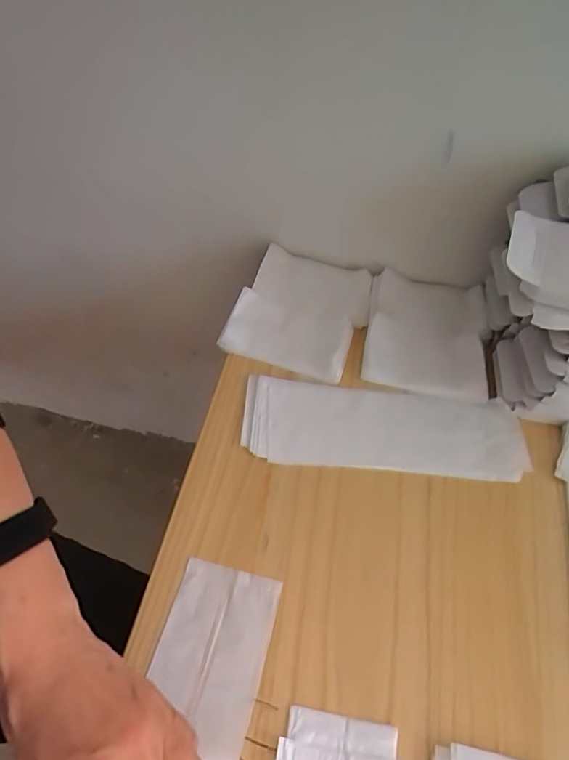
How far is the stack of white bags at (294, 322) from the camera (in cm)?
58.5
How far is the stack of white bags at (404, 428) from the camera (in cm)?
51.2
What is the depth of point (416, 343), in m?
0.57
